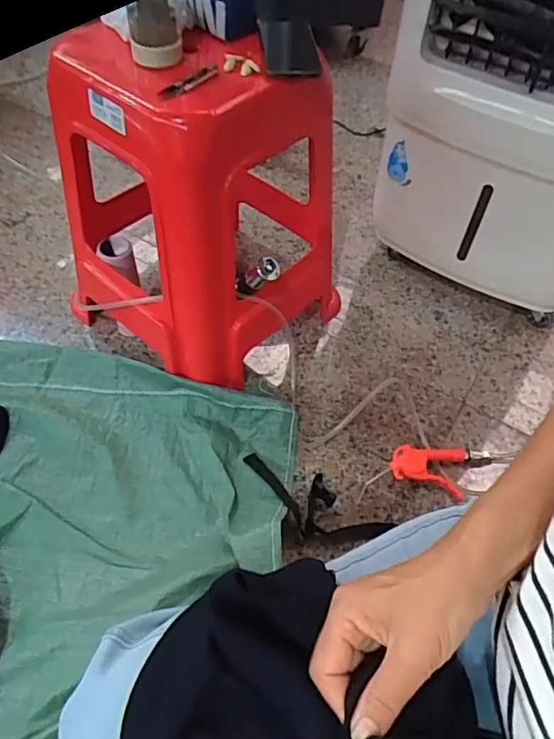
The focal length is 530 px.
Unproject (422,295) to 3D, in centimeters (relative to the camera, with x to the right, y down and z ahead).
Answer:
(31.8, -16.1, 116.9)

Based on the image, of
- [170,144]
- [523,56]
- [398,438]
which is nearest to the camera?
[170,144]

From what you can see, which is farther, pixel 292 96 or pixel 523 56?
pixel 523 56

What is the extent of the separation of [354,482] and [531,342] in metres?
0.509

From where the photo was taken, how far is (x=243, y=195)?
1.140 meters

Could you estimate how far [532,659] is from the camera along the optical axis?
30.4 cm

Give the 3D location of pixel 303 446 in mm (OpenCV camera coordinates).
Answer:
(45, 131, 909)

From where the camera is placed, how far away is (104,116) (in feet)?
2.228

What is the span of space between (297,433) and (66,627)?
1.452ft

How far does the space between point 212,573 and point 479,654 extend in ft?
1.446

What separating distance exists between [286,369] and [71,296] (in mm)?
473

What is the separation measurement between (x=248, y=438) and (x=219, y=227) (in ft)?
1.175

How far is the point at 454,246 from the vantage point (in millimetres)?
1029

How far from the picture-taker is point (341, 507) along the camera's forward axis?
862 millimetres

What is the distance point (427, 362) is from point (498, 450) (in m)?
0.217

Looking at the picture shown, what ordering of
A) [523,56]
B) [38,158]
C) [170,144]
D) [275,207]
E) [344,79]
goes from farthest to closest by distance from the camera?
[344,79], [38,158], [275,207], [523,56], [170,144]

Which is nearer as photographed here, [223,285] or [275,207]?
[223,285]

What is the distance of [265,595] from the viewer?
0.358m

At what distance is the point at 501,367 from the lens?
1.055 meters

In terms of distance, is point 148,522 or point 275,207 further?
point 275,207

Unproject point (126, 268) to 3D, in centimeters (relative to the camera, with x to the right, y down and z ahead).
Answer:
(-25.4, -16.9, 89.8)

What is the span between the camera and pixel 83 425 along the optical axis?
91.4 centimetres

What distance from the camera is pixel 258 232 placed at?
4.052 feet
